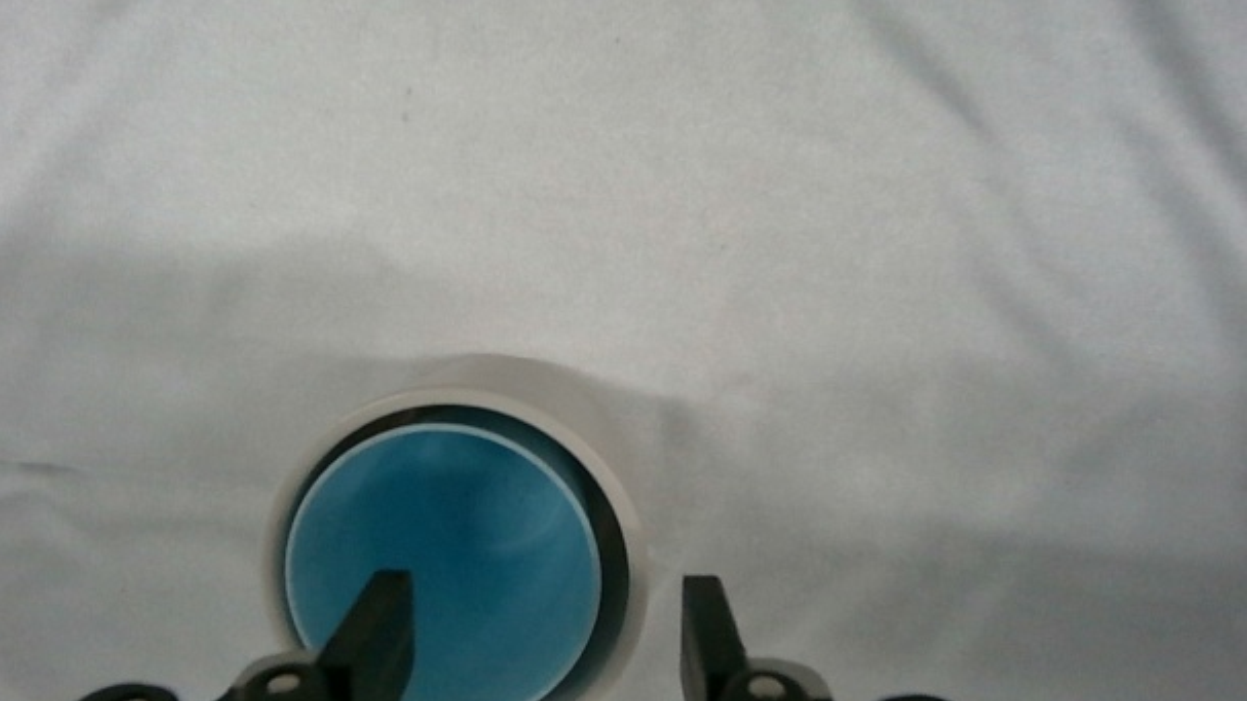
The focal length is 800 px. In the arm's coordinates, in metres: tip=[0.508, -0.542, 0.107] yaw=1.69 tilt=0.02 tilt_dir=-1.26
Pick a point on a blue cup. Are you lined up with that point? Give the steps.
Blue cup: at (442, 597)
Spot straight below the gripper: (555, 584)
Offset right in the image ≈ -0.029 m
Offset up in the image ≈ -0.005 m
Image right, in the arm's axes = (cos(yaw), sin(yaw)) = (cos(1.69), sin(1.69)) = (-0.119, 0.993)
Image up, in the arm's axes = (-sin(yaw), cos(yaw)) = (-0.993, -0.119)
Move = offset right × image right + offset up × image up = -0.029 × (-0.119, 0.993) + (-0.005) × (-0.993, -0.119) = (0.008, -0.028) m
New position = tip + move = (0.508, -0.542) + (0.008, -0.028) = (0.516, -0.570) m
Length of the move = √(0.008² + (-0.028)²) = 0.029 m
Lined up (within 0.02 m)? 0.029 ≥ 0.02, so no
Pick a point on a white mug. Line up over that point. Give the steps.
White mug: at (621, 510)
Spot straight below the gripper: (555, 584)
Offset right in the image ≈ 0.015 m
Offset up in the image ≈ 0.017 m
Image right, in the arm's axes = (cos(yaw), sin(yaw)) = (cos(1.69), sin(1.69)) = (-0.119, 0.993)
Image up, in the arm's axes = (-sin(yaw), cos(yaw)) = (-0.993, -0.119)
Move = offset right × image right + offset up × image up = 0.015 × (-0.119, 0.993) + 0.017 × (-0.993, -0.119) = (-0.019, 0.013) m
New position = tip + move = (0.508, -0.542) + (-0.019, 0.013) = (0.489, -0.529) m
Length of the move = √((-0.019)² + 0.013²) = 0.023 m
Lined up to begin with (within 0.02 m)? 0.023 ≥ 0.02, so no
